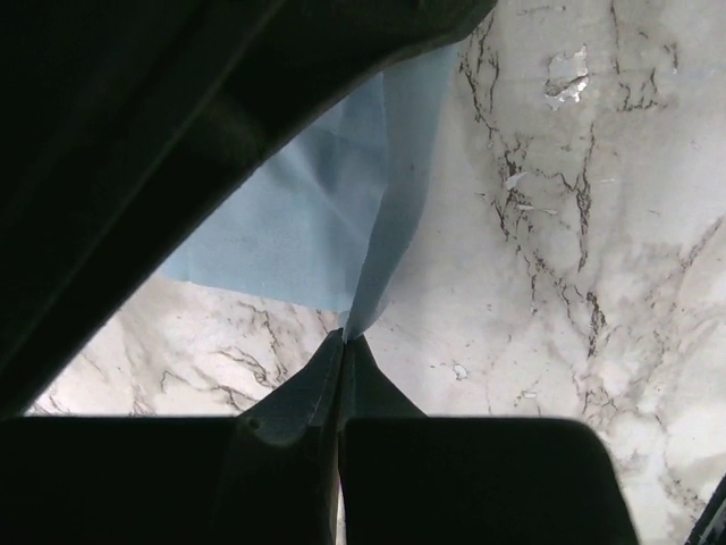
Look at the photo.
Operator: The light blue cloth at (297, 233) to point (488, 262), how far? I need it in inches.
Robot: 2.6in
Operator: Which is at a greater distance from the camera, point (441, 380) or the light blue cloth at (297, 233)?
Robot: Point (441, 380)
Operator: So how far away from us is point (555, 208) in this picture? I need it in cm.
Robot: 13.4cm
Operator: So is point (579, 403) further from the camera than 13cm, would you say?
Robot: Yep
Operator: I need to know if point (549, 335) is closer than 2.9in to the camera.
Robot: Nope
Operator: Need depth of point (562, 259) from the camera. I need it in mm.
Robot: 144mm
